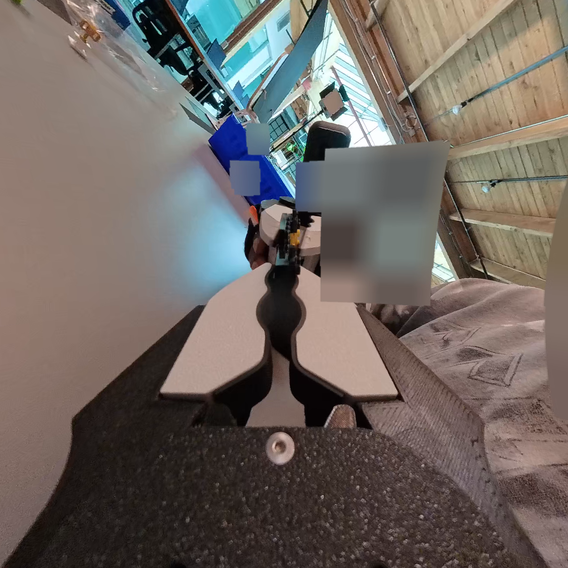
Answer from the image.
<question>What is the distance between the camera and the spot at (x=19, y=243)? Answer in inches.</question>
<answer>The spot at (x=19, y=243) sits about 4.8 inches away.</answer>
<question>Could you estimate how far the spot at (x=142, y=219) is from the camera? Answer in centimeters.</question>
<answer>I'd say 21.8 centimeters.</answer>
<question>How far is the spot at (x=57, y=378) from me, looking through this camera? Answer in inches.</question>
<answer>The depth is 4.1 inches.</answer>
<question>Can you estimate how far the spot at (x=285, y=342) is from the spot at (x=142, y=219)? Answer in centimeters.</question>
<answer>My estimate is 21.2 centimeters.</answer>
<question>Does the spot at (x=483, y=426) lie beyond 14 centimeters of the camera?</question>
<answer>Yes</answer>
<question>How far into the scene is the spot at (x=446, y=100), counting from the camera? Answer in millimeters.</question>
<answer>Close to 3655 millimeters.</answer>
